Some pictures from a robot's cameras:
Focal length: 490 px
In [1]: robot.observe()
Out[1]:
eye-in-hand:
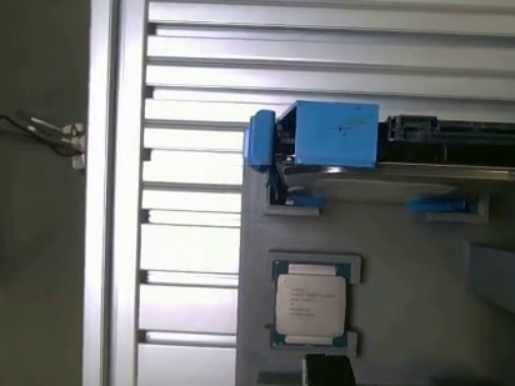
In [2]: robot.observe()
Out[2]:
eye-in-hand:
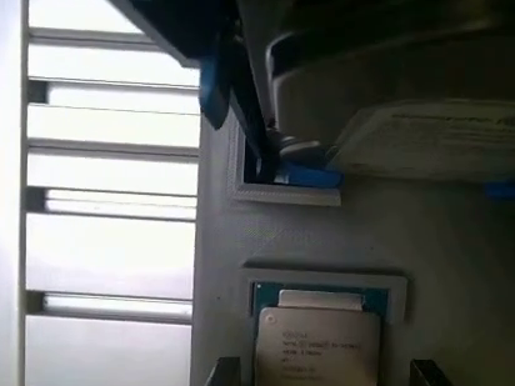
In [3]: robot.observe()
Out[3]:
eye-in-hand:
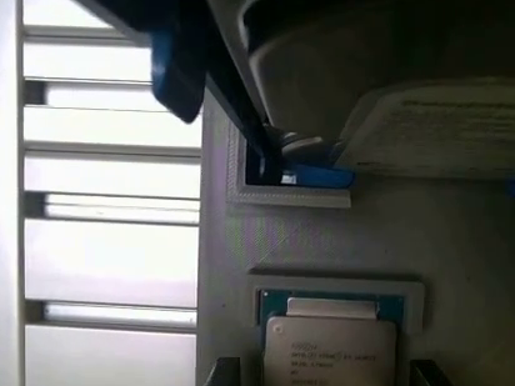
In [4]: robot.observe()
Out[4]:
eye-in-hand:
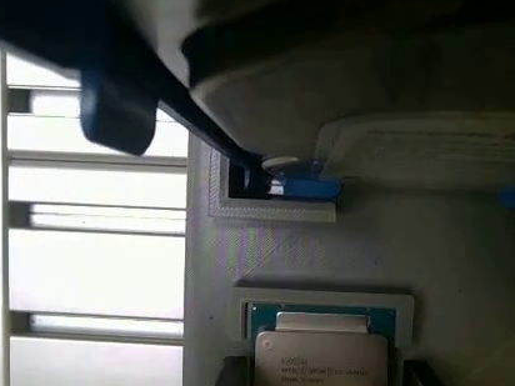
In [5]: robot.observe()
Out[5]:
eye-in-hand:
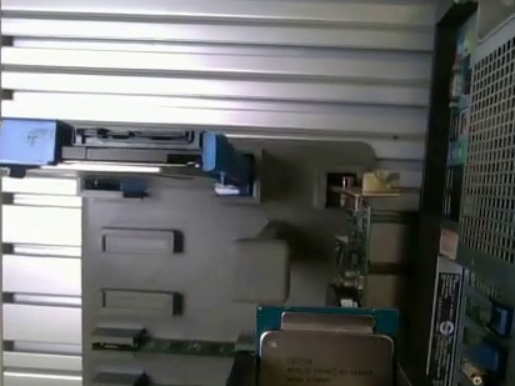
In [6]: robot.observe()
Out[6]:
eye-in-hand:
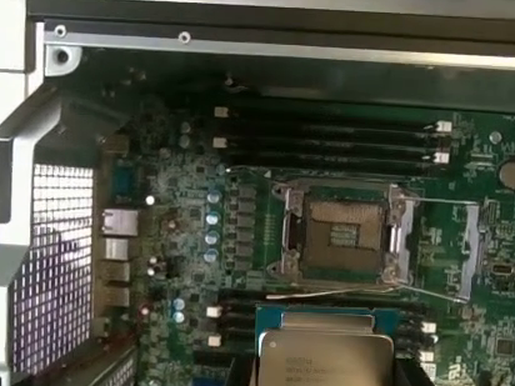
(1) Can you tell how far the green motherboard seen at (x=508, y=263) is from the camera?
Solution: 336 millimeters
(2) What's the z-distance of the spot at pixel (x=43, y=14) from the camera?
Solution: 208 millimeters
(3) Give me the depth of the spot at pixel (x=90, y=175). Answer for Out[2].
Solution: 189 millimeters
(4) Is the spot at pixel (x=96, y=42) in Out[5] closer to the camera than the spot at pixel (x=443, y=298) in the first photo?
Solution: no
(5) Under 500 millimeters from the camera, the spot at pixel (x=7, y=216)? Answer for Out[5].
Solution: yes
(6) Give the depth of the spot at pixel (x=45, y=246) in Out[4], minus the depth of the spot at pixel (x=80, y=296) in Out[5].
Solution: -205 millimeters
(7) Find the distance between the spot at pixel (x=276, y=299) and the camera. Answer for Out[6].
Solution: 348 millimeters
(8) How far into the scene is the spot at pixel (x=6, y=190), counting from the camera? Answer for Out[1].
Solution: 1174 millimeters
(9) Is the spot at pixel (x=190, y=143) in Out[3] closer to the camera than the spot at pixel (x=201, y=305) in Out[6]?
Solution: yes
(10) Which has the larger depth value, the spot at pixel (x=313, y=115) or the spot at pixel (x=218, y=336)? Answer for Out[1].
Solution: the spot at pixel (x=218, y=336)
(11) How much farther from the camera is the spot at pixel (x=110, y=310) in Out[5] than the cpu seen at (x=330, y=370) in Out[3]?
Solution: 223 millimeters
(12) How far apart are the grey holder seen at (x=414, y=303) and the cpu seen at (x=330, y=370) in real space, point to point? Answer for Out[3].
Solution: 34 millimeters
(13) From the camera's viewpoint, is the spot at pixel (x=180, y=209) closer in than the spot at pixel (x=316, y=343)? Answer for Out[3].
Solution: no
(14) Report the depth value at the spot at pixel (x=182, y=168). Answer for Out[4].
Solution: 174 millimeters
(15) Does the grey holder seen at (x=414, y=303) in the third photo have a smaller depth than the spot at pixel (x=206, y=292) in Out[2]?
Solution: yes
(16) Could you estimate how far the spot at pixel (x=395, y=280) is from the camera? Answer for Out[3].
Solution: 163 millimeters
